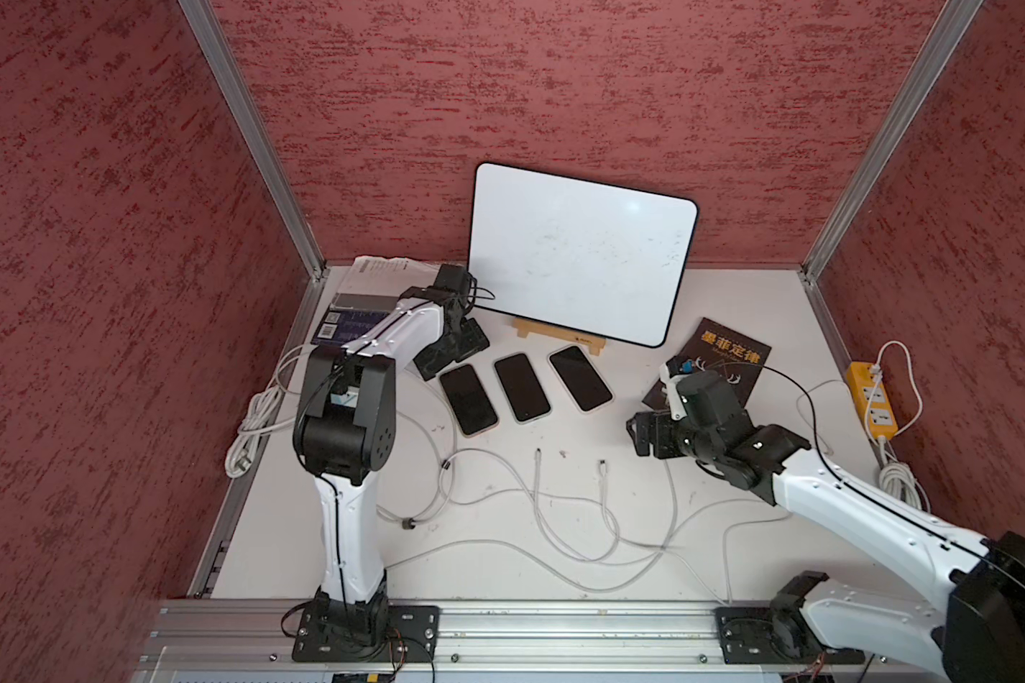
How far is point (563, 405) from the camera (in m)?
0.997
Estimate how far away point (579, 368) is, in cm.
104.3
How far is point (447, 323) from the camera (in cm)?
76.6
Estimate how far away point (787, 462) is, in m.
0.575
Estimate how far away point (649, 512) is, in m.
0.869
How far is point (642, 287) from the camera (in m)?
0.971
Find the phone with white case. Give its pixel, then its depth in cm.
(526, 399), 99.5 cm
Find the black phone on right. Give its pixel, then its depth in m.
(585, 385), 1.013 m
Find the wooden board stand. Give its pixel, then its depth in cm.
(525, 326), 107.0 cm
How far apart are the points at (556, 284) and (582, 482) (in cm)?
36.6
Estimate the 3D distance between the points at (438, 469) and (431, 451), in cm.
4.5
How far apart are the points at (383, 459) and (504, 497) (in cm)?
36.0
